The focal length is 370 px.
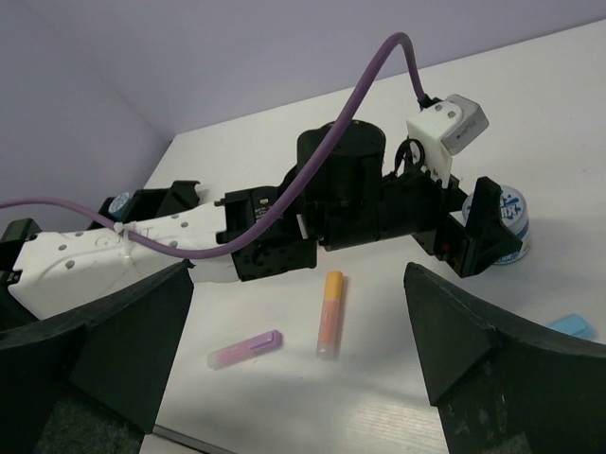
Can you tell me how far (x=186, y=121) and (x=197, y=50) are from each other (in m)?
0.252

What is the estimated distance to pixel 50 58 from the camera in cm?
85.9

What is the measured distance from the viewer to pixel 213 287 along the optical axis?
0.639m

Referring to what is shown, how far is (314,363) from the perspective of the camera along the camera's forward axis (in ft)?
1.532

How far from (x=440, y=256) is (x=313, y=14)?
54.0cm

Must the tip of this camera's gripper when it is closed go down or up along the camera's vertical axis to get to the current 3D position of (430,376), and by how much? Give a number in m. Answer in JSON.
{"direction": "down", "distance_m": 0.030}

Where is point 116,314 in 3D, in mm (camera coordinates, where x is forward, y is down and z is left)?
(93, 23, 49)

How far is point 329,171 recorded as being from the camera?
11.71 inches

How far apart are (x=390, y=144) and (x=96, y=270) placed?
19.27 inches

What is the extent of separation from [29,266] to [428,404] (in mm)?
390

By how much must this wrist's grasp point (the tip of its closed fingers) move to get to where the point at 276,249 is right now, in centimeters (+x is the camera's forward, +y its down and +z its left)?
(16.9, 0.2, 2.4)

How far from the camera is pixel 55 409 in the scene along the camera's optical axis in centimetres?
7.1

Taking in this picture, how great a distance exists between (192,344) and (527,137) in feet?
1.915

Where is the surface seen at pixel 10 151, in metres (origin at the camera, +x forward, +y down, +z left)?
(0.782, -0.155, 0.640)

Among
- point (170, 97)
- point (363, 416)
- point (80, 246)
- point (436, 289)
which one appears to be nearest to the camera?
point (436, 289)

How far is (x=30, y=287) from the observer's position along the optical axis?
11.52 inches

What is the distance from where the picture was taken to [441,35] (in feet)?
2.165

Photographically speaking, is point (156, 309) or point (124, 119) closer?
point (156, 309)

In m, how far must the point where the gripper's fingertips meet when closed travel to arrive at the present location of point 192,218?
0.208

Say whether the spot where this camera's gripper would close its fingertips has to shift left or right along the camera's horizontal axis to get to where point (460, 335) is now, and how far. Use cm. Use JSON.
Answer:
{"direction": "right", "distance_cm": 4.4}

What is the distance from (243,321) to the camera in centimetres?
56.2

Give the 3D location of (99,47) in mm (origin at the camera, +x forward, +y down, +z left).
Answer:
(878, -423, 506)

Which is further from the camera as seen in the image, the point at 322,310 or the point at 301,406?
the point at 322,310

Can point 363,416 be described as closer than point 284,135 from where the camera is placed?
Yes

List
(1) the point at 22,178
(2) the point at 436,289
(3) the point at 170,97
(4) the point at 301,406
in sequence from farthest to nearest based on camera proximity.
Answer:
1. (3) the point at 170,97
2. (1) the point at 22,178
3. (4) the point at 301,406
4. (2) the point at 436,289

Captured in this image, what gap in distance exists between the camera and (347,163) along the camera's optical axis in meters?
0.287

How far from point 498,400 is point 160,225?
0.305m
